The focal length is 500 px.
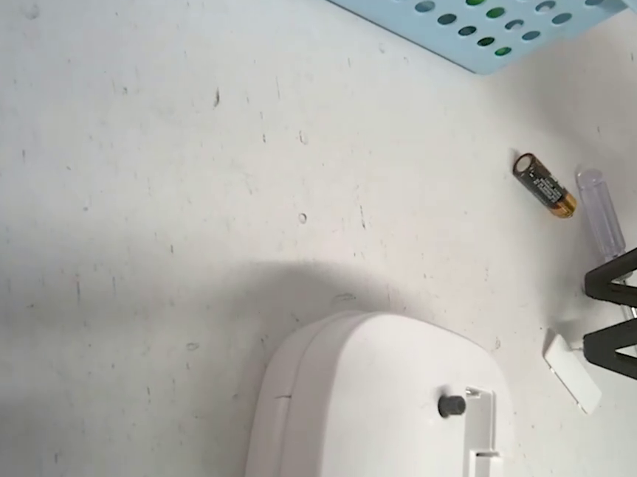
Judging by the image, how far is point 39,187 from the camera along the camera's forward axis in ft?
0.45

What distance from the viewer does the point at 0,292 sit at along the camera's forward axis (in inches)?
4.89

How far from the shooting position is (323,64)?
0.22m

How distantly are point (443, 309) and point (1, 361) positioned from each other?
17.8 centimetres

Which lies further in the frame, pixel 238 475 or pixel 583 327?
pixel 583 327

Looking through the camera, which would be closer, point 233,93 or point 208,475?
point 208,475

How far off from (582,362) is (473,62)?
0.613 feet

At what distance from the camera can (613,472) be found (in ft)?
1.00

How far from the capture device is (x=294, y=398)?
0.484 ft

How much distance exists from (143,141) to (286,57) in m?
0.07

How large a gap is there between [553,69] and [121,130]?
1.043 feet

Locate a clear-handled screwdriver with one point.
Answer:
[594, 198]

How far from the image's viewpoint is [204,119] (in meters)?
0.17

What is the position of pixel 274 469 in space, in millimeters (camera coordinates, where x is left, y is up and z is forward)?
(13, -65, 143)

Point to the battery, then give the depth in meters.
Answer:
(543, 183), 0.306 meters

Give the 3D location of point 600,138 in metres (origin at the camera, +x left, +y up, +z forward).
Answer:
(-0.221, 0.072, 0.388)

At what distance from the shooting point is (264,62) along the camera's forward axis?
195 millimetres

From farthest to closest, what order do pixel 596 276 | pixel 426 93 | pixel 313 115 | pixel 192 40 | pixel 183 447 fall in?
pixel 596 276, pixel 426 93, pixel 313 115, pixel 192 40, pixel 183 447

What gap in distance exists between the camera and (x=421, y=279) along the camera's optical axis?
0.23m
